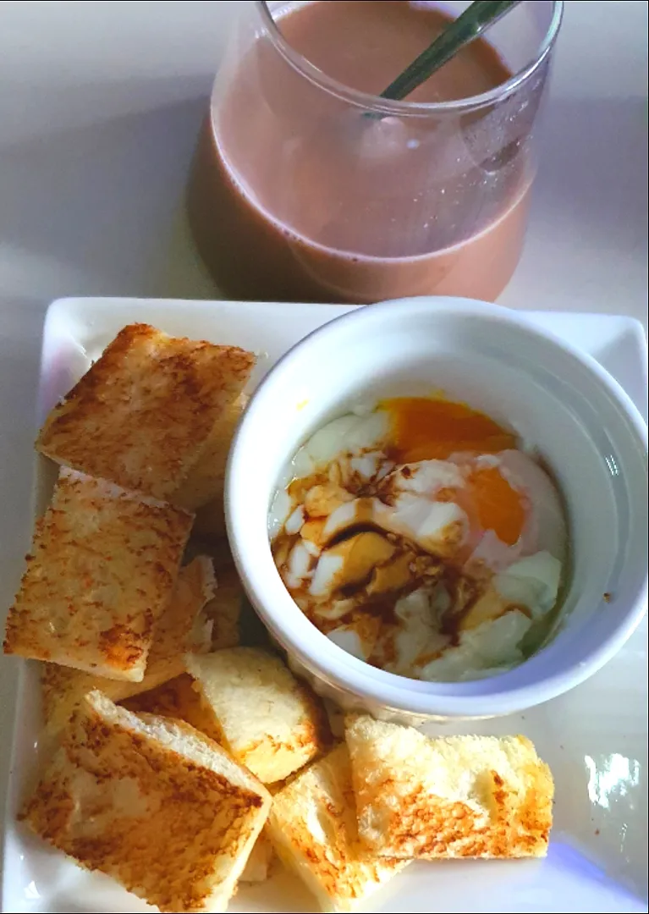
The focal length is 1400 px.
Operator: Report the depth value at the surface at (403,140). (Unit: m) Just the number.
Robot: 0.337
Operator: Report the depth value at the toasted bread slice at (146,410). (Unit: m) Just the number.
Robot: 0.323
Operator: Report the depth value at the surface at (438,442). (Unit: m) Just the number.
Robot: 0.329
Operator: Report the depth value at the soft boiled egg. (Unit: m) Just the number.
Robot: 0.315
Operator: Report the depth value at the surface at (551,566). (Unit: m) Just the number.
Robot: 0.314
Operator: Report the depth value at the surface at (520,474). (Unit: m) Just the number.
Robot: 0.321
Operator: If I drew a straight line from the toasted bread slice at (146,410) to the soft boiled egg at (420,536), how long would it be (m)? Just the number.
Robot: 0.069
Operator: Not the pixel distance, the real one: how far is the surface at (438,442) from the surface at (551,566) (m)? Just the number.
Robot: 0.040
